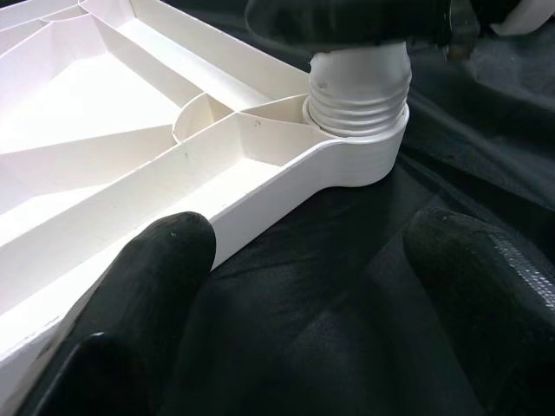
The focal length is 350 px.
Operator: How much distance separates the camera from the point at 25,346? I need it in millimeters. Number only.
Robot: 94
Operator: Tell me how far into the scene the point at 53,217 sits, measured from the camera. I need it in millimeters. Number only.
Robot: 135
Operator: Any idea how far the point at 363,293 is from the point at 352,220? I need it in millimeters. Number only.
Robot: 39
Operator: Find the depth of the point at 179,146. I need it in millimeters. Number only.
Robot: 159
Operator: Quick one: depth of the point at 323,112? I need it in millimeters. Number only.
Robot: 153
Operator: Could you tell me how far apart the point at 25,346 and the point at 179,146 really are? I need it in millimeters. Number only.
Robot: 95
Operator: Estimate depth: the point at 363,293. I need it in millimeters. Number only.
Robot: 151
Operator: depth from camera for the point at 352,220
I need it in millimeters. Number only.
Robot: 175
